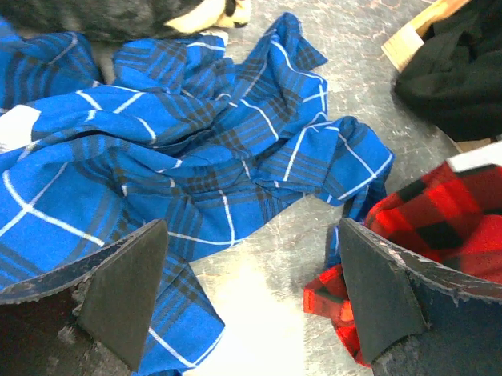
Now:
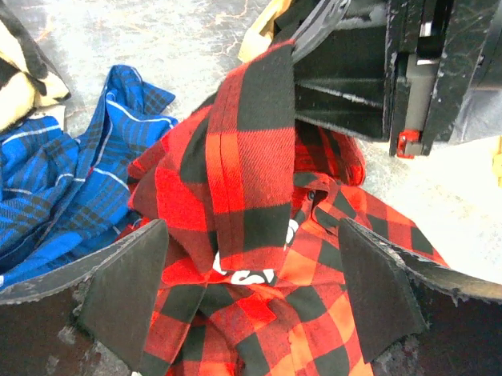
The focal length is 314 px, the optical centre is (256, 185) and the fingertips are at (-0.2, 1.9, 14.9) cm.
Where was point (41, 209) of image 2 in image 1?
[208, 116]
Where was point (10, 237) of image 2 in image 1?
[185, 129]
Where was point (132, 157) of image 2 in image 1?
[280, 101]
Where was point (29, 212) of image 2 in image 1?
[199, 114]
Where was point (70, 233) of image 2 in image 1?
[221, 147]
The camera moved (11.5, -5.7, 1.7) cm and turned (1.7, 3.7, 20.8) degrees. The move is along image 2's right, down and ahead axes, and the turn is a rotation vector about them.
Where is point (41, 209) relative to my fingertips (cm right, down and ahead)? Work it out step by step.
Match in image 1: (208, 116)
Lens distortion: small
Without the rotation = (208, 116) rotated by (-1.7, -3.7, -20.8) degrees = (168, 150)
Parallax in x = 168 − 41 = 127 px
Pixels from centre = 168 − 256 = -88 px
Depth = (focal length × move right − pixels from centre × move ahead) / parallax = (314 × 11.5 − (-88) × 1.7) / 127 = (3611 − (-149.6)) / 127 = 3760.6 / 127 = 29.6 cm
Right of the camera ≈ -20.6 cm
Down from the camera ≈ 2.2 cm
Offset = (right, down, depth) − fingertips = (-20.6, 2.2, 29.6) − (-0.2, 1.9, 14.9) = (-20.4, 0.3, 14.7) cm
If I closed now, would that point be between the fingertips? no
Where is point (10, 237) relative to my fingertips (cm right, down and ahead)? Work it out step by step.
Match in image 1: (185, 129)
Lens distortion: small
Without the rotation = (185, 129) rotated by (-1.7, -3.7, -20.8) degrees = (150, 170)
Parallax in x = 150 − 10 = 140 px
Pixels from centre = 150 − 256 = -106 px
Depth = (focal length × move right − pixels from centre × move ahead) / parallax = (314 × 11.5 − (-106) × 1.7) / 140 = (3611 − (-180.2)) / 140 = 3791.2 / 140 = 27.1 cm
Right of the camera ≈ -21.6 cm
Down from the camera ≈ 4.5 cm
Offset = (right, down, depth) − fingertips = (-21.6, 4.5, 27.1) − (-0.2, 1.9, 14.9) = (-21.4, 2.6, 12.2) cm
If I closed now, would that point be between the fingertips? no
